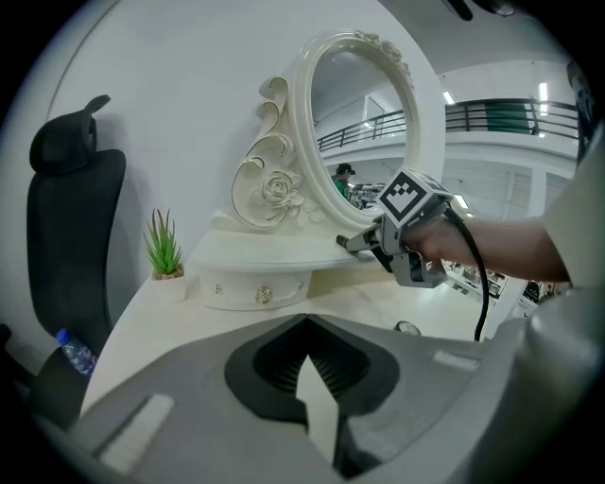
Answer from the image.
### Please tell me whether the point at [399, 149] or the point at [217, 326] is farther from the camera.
the point at [399, 149]

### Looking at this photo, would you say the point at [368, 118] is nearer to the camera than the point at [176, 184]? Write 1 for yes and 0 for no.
0

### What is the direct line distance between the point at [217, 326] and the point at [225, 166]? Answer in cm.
31.9 centimetres

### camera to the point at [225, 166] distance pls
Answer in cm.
28.0 centimetres

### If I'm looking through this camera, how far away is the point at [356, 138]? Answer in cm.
355.2 centimetres

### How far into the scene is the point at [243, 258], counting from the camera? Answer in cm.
17.1 centimetres

